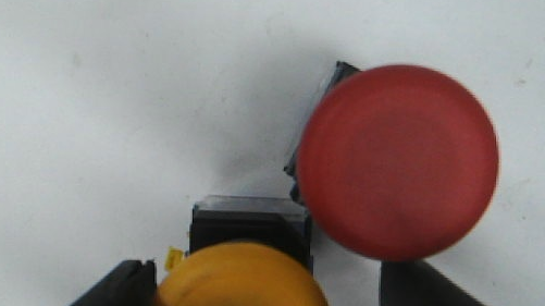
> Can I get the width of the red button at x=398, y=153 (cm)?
4 centimeters.
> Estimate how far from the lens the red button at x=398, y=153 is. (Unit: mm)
102 millimeters.
